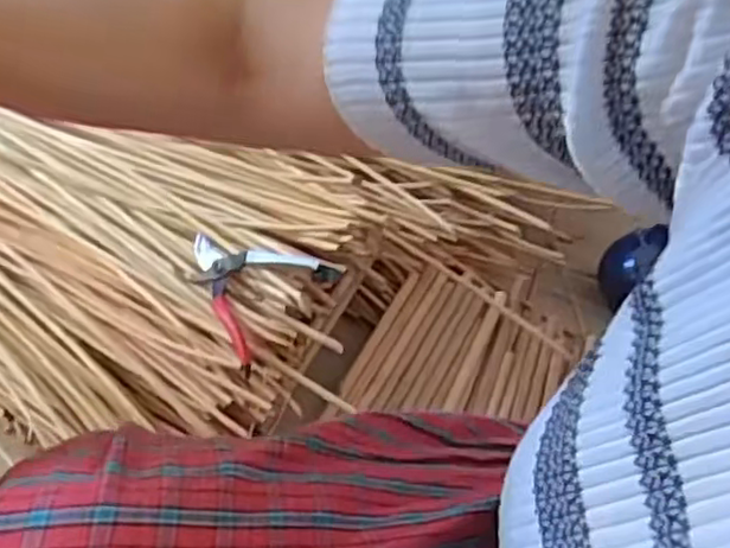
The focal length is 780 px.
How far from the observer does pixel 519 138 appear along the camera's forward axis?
0.311 metres

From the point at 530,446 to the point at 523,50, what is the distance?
0.494ft

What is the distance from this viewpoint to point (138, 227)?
36.67 inches

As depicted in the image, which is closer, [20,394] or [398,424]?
[398,424]

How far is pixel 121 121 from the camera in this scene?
1.281 feet

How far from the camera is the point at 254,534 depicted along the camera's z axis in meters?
0.318

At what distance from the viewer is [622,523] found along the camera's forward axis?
10.57 inches

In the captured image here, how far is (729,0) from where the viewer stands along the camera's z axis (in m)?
0.241

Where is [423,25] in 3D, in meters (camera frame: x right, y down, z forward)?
(0.021, -0.094, 0.307)

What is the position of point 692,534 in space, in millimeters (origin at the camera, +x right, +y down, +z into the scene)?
(95, 77, 247)

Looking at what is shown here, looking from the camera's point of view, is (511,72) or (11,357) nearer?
(511,72)

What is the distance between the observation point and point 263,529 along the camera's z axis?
12.69 inches

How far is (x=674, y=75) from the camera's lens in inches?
10.28

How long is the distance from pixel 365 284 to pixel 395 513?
690 mm

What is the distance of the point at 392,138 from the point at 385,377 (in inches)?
27.71

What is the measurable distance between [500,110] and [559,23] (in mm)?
38

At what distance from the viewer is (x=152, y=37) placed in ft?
1.139

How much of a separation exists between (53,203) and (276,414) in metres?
0.384

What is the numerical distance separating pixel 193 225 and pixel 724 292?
76.0 cm

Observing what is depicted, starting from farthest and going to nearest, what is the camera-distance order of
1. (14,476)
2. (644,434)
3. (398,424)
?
1. (398,424)
2. (14,476)
3. (644,434)

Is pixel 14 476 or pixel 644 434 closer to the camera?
pixel 644 434

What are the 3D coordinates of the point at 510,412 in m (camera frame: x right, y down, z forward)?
(0.179, 0.174, 1.022)

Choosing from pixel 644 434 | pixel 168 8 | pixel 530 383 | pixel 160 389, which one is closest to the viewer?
pixel 644 434
